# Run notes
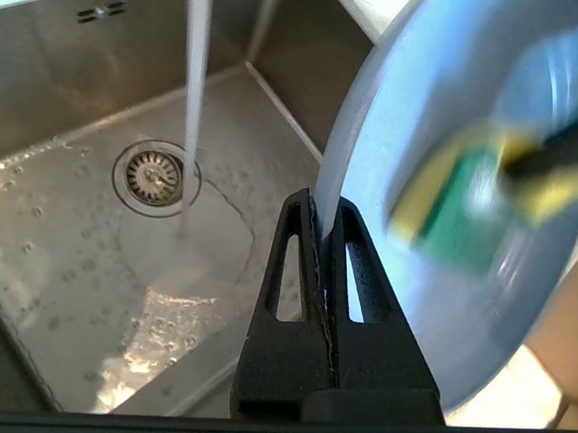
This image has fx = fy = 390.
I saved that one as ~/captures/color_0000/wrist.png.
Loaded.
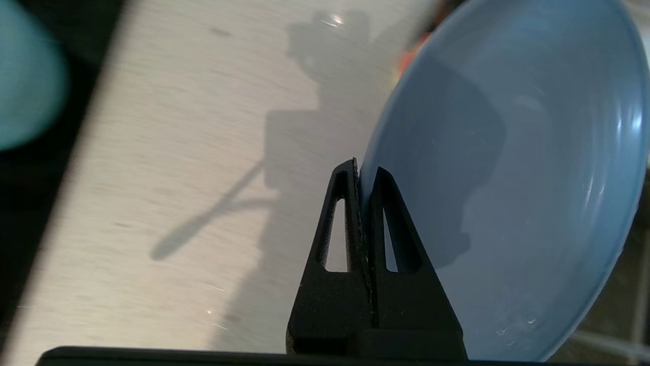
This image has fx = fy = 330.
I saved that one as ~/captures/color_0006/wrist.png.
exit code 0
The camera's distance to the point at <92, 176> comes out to 9.3 in.
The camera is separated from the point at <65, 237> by 9.1 in.
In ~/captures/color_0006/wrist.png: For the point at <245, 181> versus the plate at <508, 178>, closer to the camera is the plate at <508, 178>.
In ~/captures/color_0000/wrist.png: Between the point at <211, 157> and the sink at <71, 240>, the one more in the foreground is the sink at <71, 240>.
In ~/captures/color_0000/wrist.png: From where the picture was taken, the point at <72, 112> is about 19.5 in away.
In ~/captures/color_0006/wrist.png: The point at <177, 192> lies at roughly 9.5 in from the camera.
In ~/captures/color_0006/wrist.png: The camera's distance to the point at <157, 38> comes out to 9.8 in.
